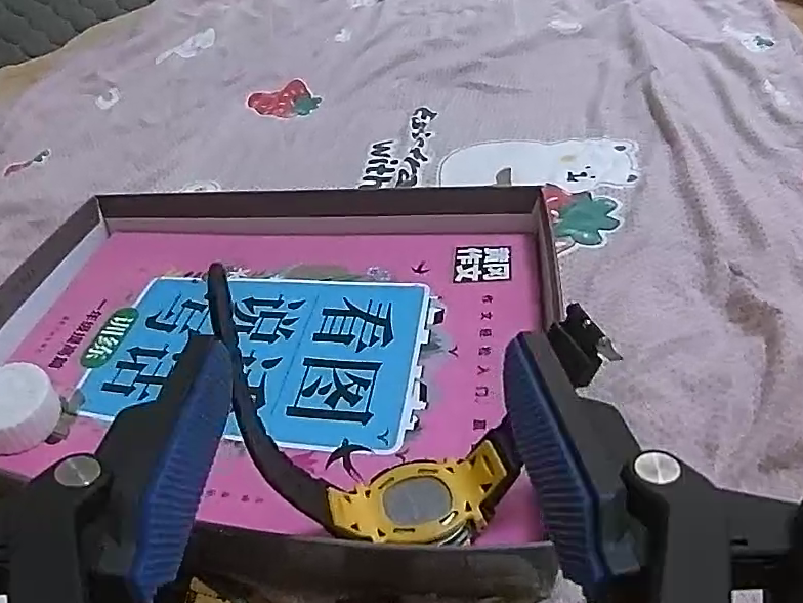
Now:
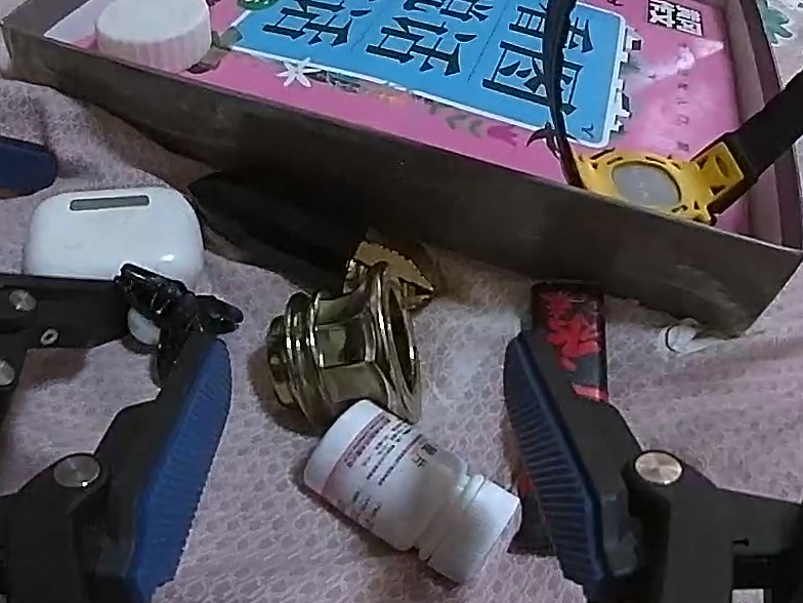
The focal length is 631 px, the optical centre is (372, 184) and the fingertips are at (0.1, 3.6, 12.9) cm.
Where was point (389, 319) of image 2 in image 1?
out of view
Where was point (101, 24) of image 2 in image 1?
out of view
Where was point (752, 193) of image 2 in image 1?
[520, 482]
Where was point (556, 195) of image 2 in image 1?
[329, 547]
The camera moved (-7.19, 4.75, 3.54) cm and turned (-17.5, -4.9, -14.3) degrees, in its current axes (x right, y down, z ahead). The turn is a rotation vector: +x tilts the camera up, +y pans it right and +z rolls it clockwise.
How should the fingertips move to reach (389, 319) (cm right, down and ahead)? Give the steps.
Same point in image 1: out of view, so can't triangulate
Depth by eye ≈ 14.7 cm
Right of the camera = (x − centre x) × depth / focal length = (389 − 372) × 14.7 / 631 = 0.4 cm
Down from the camera = (y − centre y) × depth / focal length = (319 − 184) × 14.7 / 631 = 3.1 cm
Offset = (right, down, depth) − fingertips = (0.4, 3.1, 14.7) − (0.1, 3.6, 12.9) = (0.3, -0.5, 1.8) cm
Between the fingers? no
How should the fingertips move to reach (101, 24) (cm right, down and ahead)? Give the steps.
Same point in image 1: out of view, so can't triangulate
Depth by eye ≈ 23.9 cm
Right of the camera ≈ -11.2 cm
Down from the camera ≈ -6.7 cm
Offset = (right, down, depth) − fingertips = (-11.2, -6.7, 23.9) − (0.1, 3.6, 12.9) = (-11.3, -10.3, 11.0) cm
Between the fingers? no
